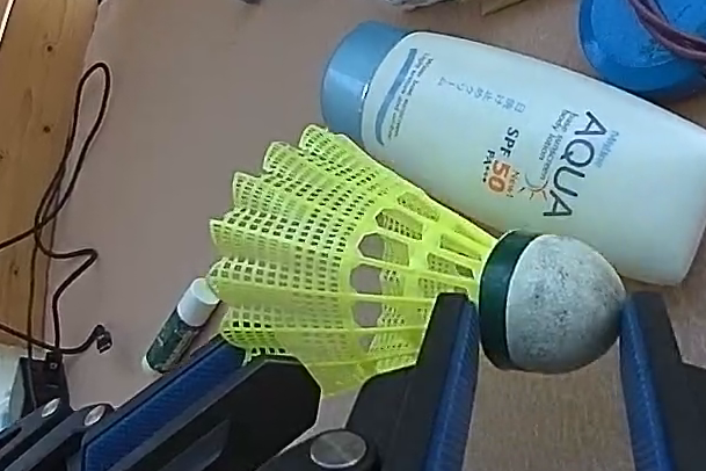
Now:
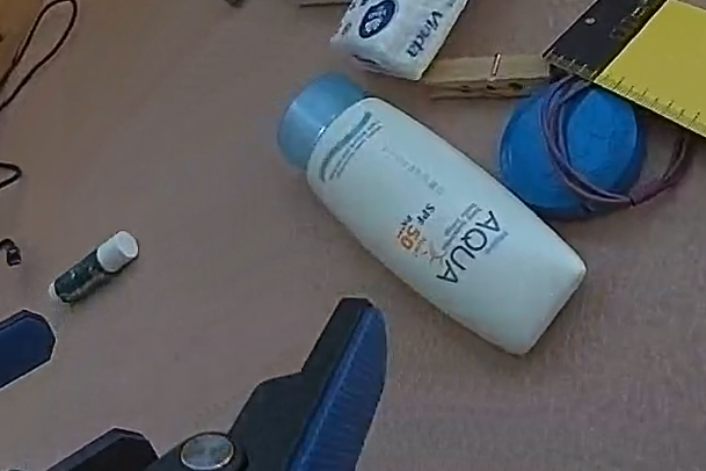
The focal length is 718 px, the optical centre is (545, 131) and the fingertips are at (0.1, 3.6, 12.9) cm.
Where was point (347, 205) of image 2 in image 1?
[416, 162]
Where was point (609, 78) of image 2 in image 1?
out of view
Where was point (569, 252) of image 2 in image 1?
[703, 134]
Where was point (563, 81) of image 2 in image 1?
out of view
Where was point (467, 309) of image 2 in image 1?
[594, 243]
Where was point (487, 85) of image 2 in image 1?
out of view
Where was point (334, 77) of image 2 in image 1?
[366, 26]
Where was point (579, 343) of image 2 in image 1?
out of view
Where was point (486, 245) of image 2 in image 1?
[595, 156]
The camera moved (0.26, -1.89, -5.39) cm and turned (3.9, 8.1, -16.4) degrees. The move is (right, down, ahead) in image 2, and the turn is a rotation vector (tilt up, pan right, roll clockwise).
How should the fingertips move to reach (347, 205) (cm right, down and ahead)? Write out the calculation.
In image 1: (416, 162)
Lens distortion: too large to triangulate
Estimated depth ≈ 25.0 cm
Right of the camera ≈ -7.1 cm
Down from the camera ≈ 2.7 cm
Offset = (right, down, depth) − fingertips = (-7.1, 2.7, 25.0) − (0.1, 3.6, 12.9) = (-7.2, -0.9, 12.1) cm
Would the fingertips close on that exact spot? no
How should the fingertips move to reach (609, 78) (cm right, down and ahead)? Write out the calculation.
In image 1: out of view, so can't triangulate
Estimated depth ≈ 24.6 cm
Right of the camera = (x − centre x) × depth ÷ focal length = (609 − 545) × 24.6 ÷ 718 = 2.2 cm
Down from the camera = (y − centre y) × depth ÷ focal length = (78 − 131) × 24.6 ÷ 718 = -1.8 cm
Offset = (right, down, depth) − fingertips = (2.2, -1.8, 24.6) − (0.1, 3.6, 12.9) = (2.1, -5.4, 11.7) cm
Would the fingertips close on that exact spot? no
